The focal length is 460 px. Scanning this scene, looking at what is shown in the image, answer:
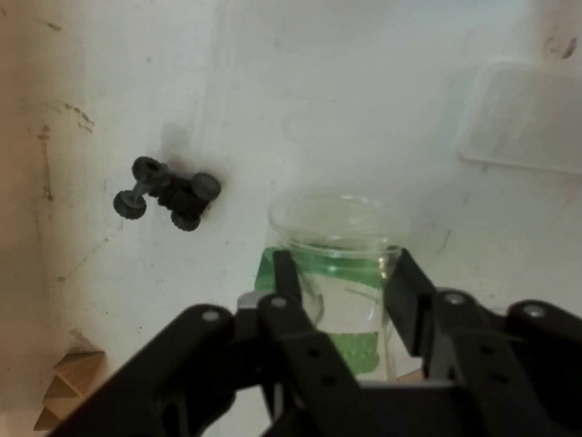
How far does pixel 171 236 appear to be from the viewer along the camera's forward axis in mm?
211

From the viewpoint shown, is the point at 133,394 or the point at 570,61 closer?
the point at 133,394

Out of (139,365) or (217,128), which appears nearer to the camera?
(139,365)

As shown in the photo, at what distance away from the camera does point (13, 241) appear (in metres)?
0.217

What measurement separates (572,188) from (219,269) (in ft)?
0.498

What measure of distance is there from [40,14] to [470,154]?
0.552 feet

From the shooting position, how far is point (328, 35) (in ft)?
0.534

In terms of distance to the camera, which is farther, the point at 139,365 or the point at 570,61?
the point at 570,61

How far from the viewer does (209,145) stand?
186 mm

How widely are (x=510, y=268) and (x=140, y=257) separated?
169 mm

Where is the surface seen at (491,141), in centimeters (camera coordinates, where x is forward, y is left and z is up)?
(18.1, -7.5, 2.9)

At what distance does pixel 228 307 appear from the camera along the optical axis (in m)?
0.232

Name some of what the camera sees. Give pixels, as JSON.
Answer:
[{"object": "clear cup", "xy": [349, 297]}]

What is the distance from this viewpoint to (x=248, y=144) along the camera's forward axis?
18.5 centimetres

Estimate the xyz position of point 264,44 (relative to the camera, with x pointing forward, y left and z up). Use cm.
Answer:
(16.5, 1.0, 6.2)

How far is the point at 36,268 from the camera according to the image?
0.225m

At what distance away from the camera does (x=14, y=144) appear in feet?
0.620

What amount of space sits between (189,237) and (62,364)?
10.8 centimetres
